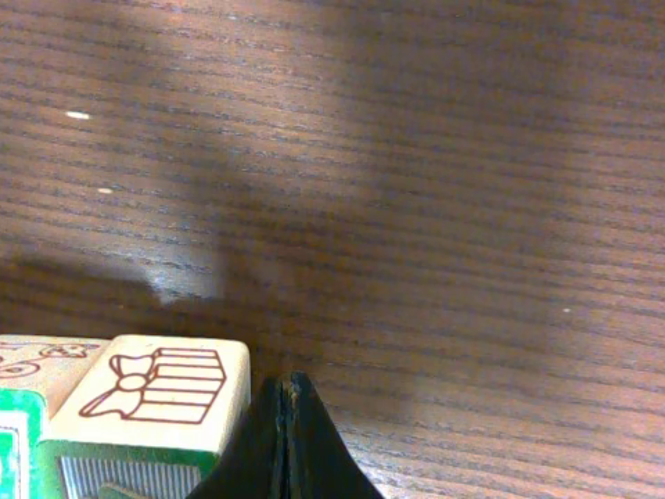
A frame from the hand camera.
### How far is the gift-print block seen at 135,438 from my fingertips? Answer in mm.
I estimate 35 mm.

